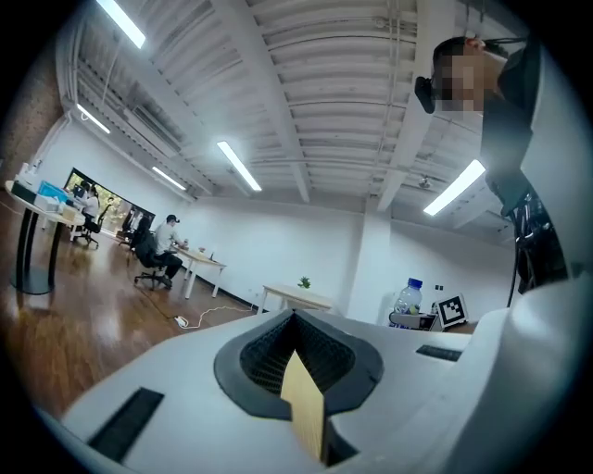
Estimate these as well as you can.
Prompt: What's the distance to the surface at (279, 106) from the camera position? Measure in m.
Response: Depth: 1.23 metres.

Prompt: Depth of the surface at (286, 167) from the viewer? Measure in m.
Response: I'd estimate 2.56 metres.

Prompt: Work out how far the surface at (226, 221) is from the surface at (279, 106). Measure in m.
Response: Around 3.07 metres, point to point.

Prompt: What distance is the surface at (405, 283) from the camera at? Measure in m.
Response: Looks like 2.16 metres.

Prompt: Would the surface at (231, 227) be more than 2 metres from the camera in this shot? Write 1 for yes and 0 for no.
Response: 1

